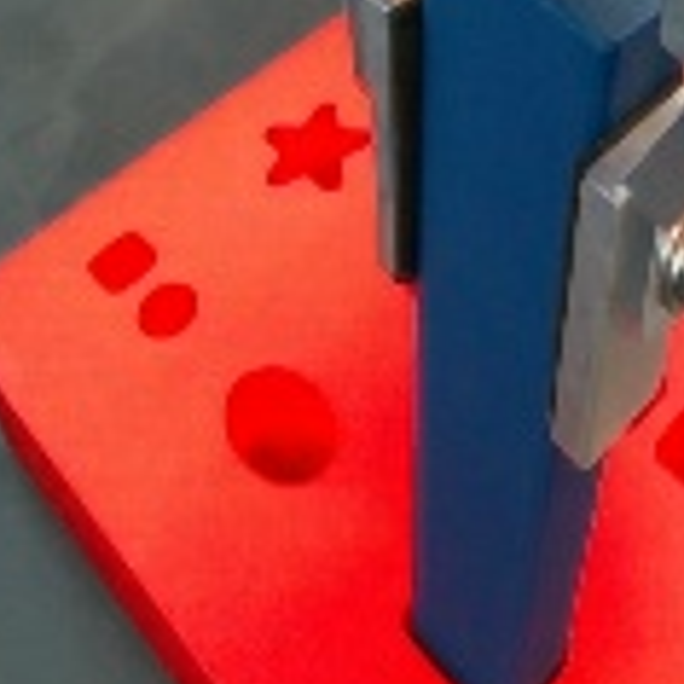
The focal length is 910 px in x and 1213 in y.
Prompt: Depth to pixel (x=281, y=37), please. Report lengths in cm.
Response: 43.2 centimeters

Prompt: Depth to pixel (x=623, y=594), please. Report lengths in cm.
Response: 20.6 centimeters

Prompt: Depth to pixel (x=379, y=484), please. Report lengths in cm.
Response: 23.4 centimeters

Prompt: Depth to pixel (x=286, y=327), please. Report lengths in cm.
Response: 27.1 centimeters

Prompt: Depth to pixel (x=594, y=205), please. Report lengths in cm.
Response: 10.7 centimeters

Prompt: Depth to pixel (x=234, y=663), please. Report lengths in cm.
Response: 21.1 centimeters

Prompt: Estimate how far from the lens pixel (x=657, y=594) is. Report lengths in cm.
Response: 20.5 centimeters

Prompt: Kindly provide the distance between pixel (x=281, y=37) and pixel (x=379, y=484). Report lengths in cm.
Response: 23.9 centimeters

